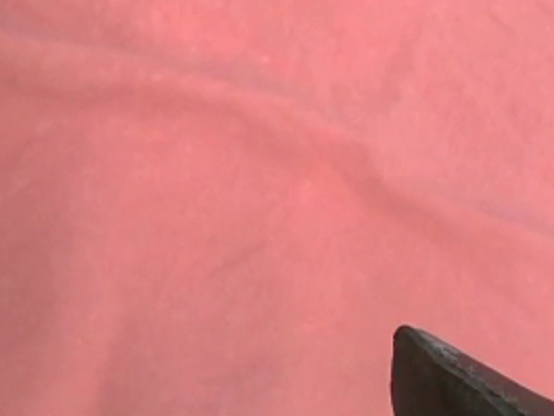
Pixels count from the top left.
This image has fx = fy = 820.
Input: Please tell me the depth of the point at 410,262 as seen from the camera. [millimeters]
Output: ~327 millimetres
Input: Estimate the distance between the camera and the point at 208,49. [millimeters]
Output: ~324 millimetres
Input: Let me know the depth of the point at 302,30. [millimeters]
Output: ~341 millimetres
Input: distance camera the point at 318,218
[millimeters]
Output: ~319 millimetres
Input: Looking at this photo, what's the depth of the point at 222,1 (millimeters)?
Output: ~332 millimetres
